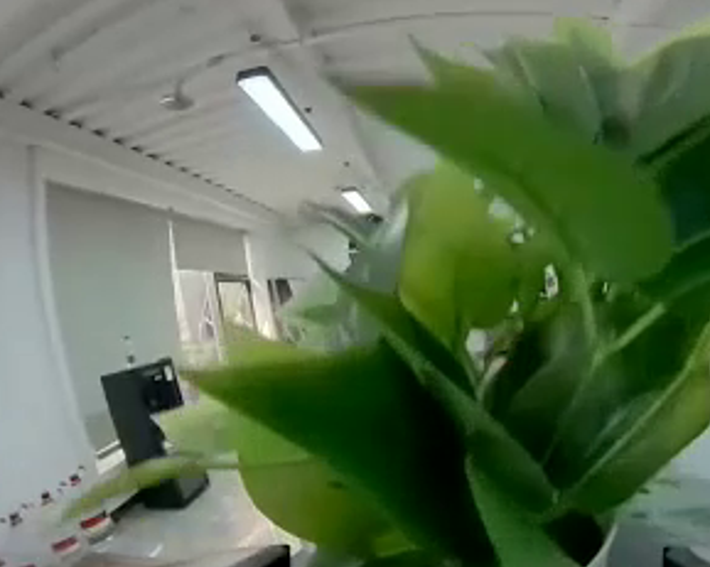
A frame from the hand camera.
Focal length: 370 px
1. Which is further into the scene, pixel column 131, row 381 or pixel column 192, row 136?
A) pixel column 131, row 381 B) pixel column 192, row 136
B) pixel column 192, row 136
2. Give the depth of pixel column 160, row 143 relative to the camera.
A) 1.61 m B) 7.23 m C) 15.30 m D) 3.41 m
D) 3.41 m
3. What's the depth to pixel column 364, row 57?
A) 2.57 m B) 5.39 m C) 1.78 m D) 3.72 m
A) 2.57 m
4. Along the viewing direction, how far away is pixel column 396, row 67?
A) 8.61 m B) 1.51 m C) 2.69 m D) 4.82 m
C) 2.69 m
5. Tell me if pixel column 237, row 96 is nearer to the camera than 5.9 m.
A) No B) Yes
B) Yes
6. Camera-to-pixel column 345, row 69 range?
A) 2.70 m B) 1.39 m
A) 2.70 m
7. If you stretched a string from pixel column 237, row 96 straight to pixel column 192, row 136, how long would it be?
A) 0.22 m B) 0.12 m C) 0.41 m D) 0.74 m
D) 0.74 m
